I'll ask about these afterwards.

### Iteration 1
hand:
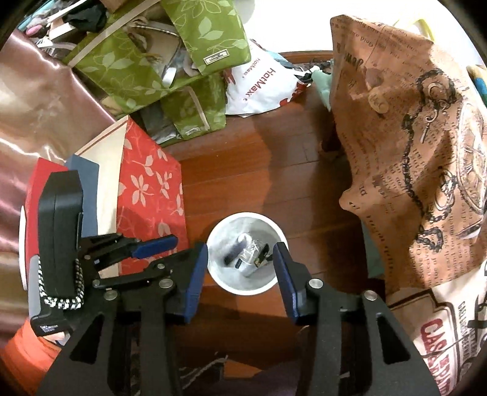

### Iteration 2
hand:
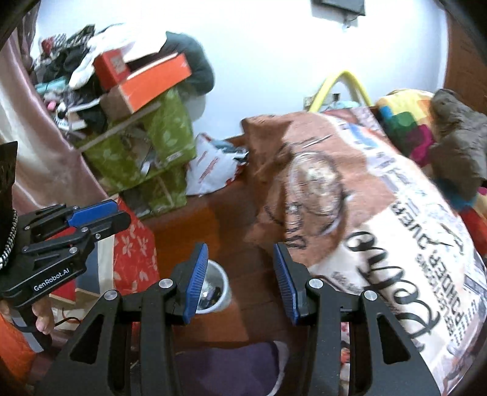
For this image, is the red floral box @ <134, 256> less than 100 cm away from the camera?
yes
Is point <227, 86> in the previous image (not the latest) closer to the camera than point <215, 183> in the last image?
yes
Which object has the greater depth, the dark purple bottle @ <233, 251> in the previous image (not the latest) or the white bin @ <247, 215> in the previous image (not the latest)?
the dark purple bottle
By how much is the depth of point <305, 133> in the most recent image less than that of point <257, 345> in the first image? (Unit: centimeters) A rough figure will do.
7 cm
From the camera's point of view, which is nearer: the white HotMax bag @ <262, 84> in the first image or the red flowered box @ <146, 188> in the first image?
the red flowered box
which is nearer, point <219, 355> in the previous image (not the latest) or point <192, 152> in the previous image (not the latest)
point <219, 355> in the previous image (not the latest)
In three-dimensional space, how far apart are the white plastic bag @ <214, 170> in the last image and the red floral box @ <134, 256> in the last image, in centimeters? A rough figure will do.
56 cm
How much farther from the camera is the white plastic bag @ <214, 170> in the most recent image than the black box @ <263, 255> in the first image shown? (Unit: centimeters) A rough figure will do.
40 cm
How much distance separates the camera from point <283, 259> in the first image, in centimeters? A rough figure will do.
10 cm
